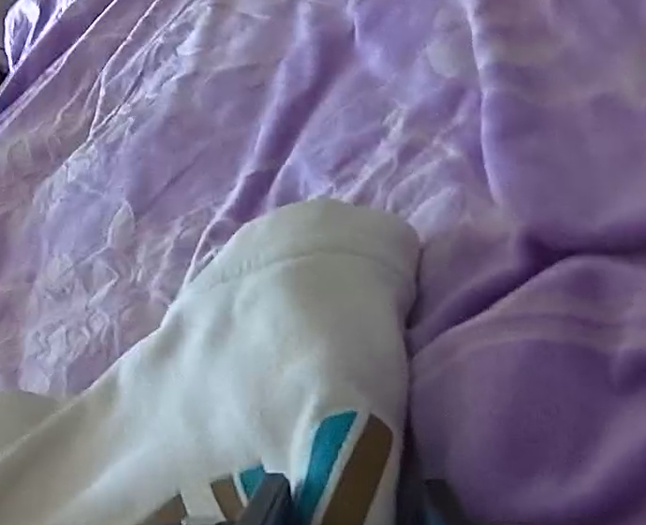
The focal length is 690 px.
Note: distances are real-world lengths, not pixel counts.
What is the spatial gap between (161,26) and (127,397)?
347 millimetres

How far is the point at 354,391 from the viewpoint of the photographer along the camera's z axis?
0.466ft

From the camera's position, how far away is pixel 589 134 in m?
0.19

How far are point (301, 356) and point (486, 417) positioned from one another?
44 mm

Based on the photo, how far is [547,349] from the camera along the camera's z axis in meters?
0.15

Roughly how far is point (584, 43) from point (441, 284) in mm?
105

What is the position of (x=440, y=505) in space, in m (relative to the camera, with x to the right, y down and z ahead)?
(0.019, 0.040, 0.109)

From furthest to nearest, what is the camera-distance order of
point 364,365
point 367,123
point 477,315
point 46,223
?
1. point 46,223
2. point 367,123
3. point 477,315
4. point 364,365

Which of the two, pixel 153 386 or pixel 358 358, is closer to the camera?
pixel 358 358

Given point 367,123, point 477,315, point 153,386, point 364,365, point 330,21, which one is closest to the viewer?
point 364,365

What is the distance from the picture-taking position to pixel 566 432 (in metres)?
0.14

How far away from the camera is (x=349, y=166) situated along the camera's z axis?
26.1cm

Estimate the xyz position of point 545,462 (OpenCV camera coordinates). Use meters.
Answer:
(0.048, 0.043, 0.141)

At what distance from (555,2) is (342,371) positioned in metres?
0.17

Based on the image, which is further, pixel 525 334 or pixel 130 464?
pixel 130 464

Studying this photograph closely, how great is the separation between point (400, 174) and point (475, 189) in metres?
0.04

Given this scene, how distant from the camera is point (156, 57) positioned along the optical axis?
0.44 metres

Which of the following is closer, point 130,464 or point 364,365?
point 364,365

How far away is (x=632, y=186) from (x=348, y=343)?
88 millimetres

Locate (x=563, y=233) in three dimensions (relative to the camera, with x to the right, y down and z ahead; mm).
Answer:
(61, -8, 172)

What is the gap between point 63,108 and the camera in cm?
51.2

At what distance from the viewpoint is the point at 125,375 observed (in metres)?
0.22

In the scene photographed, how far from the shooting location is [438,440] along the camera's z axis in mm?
157
